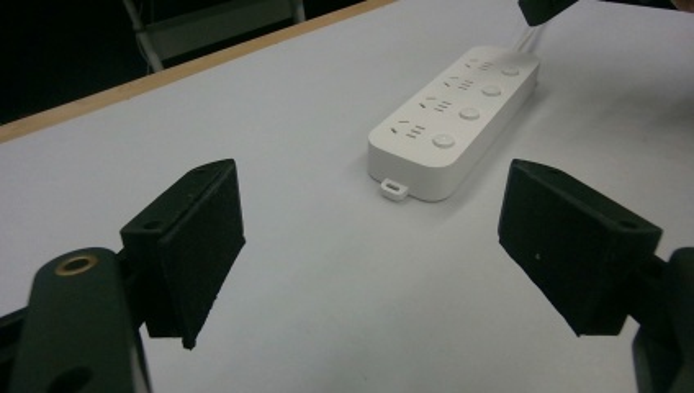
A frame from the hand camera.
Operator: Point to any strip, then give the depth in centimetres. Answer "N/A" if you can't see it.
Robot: x=454, y=123, 26.7 cm
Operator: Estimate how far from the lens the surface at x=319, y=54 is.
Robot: Around 46.2 cm.
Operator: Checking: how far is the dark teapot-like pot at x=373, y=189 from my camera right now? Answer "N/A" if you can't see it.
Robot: N/A
